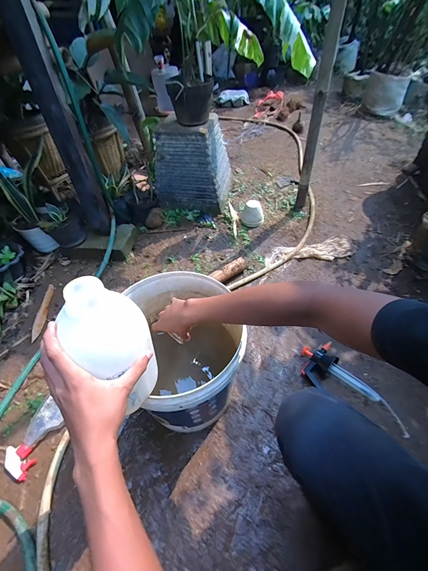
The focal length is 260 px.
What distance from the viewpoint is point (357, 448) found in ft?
1.195

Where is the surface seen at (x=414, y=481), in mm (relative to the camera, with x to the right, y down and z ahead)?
(275, 269, 356)

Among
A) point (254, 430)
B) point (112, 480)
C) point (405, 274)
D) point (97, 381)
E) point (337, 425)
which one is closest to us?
point (112, 480)

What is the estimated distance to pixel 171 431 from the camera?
76.0 centimetres

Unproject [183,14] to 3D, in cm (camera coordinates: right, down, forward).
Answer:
(-12.5, -112.7, 108.1)

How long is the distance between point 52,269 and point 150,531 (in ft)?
3.704

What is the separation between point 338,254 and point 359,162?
3.540 feet

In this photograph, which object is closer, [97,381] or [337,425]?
[97,381]

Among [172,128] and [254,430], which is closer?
[254,430]

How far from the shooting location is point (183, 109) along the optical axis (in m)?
1.209

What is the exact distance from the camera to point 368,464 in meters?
0.356

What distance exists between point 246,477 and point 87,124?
1563mm

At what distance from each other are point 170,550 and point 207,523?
94 mm

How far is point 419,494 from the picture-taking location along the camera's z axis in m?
0.345

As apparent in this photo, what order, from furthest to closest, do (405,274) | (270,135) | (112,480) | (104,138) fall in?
(270,135) > (104,138) > (405,274) > (112,480)

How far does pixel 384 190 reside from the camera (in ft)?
5.382

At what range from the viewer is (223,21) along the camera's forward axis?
1114 mm

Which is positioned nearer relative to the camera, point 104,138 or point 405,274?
point 405,274

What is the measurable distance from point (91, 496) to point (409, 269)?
4.309 feet

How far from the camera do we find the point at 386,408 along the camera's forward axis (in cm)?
76.4

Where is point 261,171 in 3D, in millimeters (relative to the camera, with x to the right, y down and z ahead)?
(338, -817, 1866)

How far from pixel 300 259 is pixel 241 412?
2.458ft

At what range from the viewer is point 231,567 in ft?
1.858
